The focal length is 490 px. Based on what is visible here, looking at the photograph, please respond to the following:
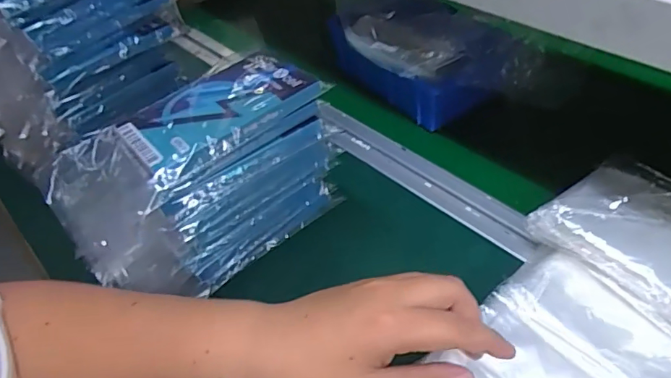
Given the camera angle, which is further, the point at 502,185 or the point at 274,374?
the point at 502,185

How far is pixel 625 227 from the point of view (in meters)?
0.364

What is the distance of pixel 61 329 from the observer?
294 mm

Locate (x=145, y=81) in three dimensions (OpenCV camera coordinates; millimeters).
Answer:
(-219, -124, 565)

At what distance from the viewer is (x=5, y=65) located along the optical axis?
1.479 ft

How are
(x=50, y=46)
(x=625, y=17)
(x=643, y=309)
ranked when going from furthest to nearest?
(x=50, y=46) → (x=643, y=309) → (x=625, y=17)

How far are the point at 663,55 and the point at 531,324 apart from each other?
7.34 inches

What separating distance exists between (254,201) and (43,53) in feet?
0.846

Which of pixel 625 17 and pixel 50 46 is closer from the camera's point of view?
pixel 625 17

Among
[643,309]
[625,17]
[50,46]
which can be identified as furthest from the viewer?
[50,46]

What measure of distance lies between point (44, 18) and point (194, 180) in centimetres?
24.7

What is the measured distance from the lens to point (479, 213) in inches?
17.97

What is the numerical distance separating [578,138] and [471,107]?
0.125 metres

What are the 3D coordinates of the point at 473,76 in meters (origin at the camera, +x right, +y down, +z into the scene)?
(0.131, -0.107, 0.466)

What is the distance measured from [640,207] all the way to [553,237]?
2.74 inches

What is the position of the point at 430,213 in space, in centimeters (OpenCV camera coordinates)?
(8.7, 2.2, 44.7)

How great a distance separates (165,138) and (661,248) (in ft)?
1.185

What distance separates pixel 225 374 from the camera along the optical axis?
0.883ft

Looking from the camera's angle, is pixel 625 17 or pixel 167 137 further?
pixel 167 137

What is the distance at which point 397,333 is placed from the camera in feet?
0.823

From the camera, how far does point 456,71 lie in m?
0.473

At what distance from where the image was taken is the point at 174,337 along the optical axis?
281 millimetres

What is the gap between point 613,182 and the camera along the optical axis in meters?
0.403
